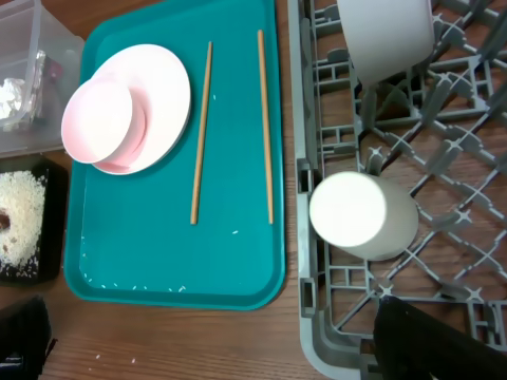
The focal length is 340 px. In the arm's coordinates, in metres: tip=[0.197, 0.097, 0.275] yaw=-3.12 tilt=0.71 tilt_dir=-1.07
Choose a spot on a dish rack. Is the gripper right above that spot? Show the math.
Dish rack: at (311, 306)
Where the gripper would land: (301, 276)
Offset right in the image ≈ 0.006 m
Offset up in the image ≈ -0.023 m
Image right, in the arm's axes = (cos(yaw), sin(yaw)) = (cos(-3.12), sin(-3.12)) = (-1.000, -0.022)
Image up, in the arm's axes = (-sin(yaw), cos(yaw)) = (0.022, -1.000)
Move = offset right × image right + offset up × image up = 0.006 × (-1.000, -0.022) + (-0.023) × (0.022, -1.000) = (-0.007, 0.023) m
Target = tip + move = (0.197, 0.097) + (-0.007, 0.023) = (0.190, 0.120) m
Distance to move = √((-0.007)² + 0.023²) = 0.024 m
Lined up (within 0.02 m)? 0.024 ≥ 0.02, so no
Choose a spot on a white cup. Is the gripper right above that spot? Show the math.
White cup: at (363, 215)
Where the gripper would land: (301, 276)
Offset right in the image ≈ 0.047 m
Offset up in the image ≈ 0.044 m
Image right, in the arm's axes = (cos(yaw), sin(yaw)) = (cos(-3.12), sin(-3.12)) = (-1.000, -0.022)
Image up, in the arm's axes = (-sin(yaw), cos(yaw)) = (0.022, -1.000)
Move = offset right × image right + offset up × image up = 0.047 × (-1.000, -0.022) + 0.044 × (0.022, -1.000) = (-0.046, -0.045) m
Target = tip + move = (0.197, 0.097) + (-0.046, -0.045) = (0.151, 0.052) m
Distance to move = √((-0.046)² + (-0.045)²) = 0.064 m
Lined up (within 0.02 m)? 0.064 ≥ 0.02, so no
